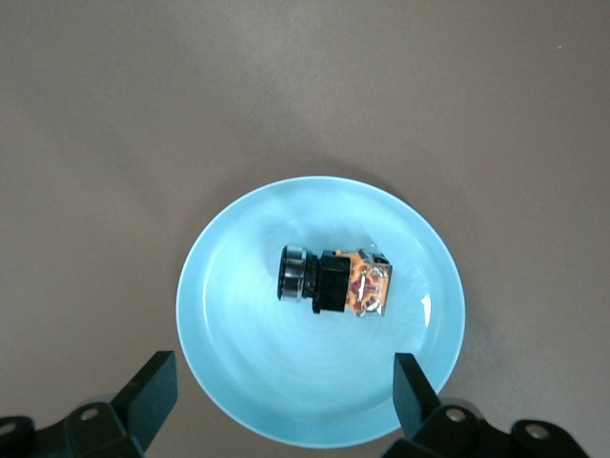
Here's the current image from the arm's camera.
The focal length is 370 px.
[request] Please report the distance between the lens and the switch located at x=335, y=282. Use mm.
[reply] 221 millimeters or so.
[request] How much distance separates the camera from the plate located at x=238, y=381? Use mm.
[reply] Its depth is about 263 millimeters.
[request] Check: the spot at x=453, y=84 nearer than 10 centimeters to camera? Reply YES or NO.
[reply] NO
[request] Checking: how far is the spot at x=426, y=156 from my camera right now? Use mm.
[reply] Depth: 237 millimeters.
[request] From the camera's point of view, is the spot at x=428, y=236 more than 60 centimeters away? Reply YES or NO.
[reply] NO
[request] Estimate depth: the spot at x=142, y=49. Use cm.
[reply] Depth: 23.3 centimeters.
